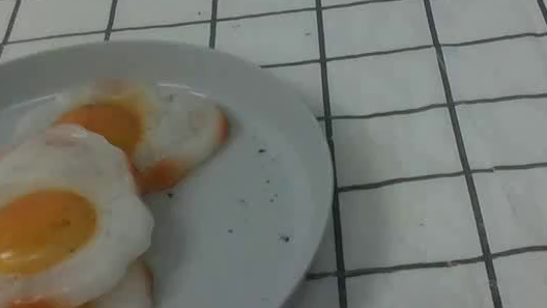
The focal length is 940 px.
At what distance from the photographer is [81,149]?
1.115 feet

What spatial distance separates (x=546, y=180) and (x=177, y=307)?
136 millimetres

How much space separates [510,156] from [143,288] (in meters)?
0.140

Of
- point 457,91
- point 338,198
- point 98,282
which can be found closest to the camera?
point 98,282

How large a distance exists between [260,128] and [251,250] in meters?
0.061

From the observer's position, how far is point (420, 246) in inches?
12.33

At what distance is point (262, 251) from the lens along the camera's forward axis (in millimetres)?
315

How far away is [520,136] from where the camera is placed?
1.140 feet

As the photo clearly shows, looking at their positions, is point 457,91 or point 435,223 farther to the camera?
point 457,91

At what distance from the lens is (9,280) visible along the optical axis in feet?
0.979

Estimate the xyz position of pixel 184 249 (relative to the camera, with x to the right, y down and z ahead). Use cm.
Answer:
(-3.0, 3.3, 32.1)

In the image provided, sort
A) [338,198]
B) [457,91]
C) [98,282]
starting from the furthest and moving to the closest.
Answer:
[457,91]
[338,198]
[98,282]

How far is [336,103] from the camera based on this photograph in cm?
37.7

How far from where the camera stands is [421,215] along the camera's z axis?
32.3cm

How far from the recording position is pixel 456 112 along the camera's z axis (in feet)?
1.190

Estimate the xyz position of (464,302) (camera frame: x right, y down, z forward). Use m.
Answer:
(0.060, 0.047, 0.293)

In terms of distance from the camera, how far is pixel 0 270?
11.88 inches

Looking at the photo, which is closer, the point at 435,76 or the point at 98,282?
the point at 98,282

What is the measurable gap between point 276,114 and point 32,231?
10.1 centimetres

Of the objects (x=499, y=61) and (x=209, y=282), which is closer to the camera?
(x=209, y=282)

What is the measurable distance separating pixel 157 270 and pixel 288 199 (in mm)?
52

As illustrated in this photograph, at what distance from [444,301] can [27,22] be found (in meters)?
0.256

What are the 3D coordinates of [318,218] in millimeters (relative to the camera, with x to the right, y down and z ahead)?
(15, 22, 315)
